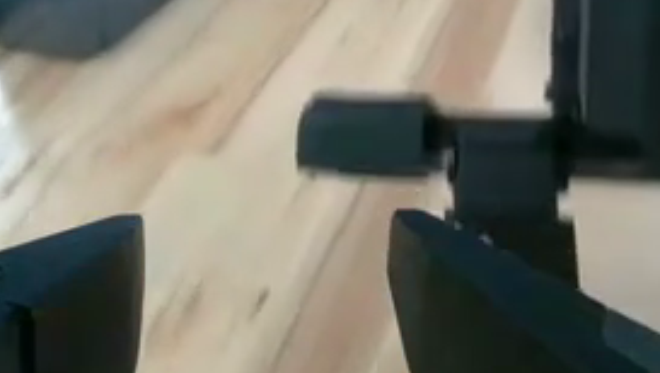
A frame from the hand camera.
How much distance separates the camera from the spot at pixel (344, 13), in cm?
~47.6 cm.
From the camera, how far is the spot at pixel (349, 306), in cm?
~30.6 cm.
What's the depth to the spot at pixel (530, 64), in cm?
~40.7 cm.
Estimate the camera's range to the spot at pixel (305, 318). Use cm.
~30.3 cm.
What is the true 3D distance from the spot at pixel (349, 306) to the spot at pixel (380, 214), in cm?
~5.0 cm.
Give the 3D distance separating the spot at pixel (344, 13) and the spot at pixel (530, 64). Use cm.
~12.1 cm.
Tell me the distance between the camera and the spot at pixel (380, 214). Use cm.
~34.0 cm.
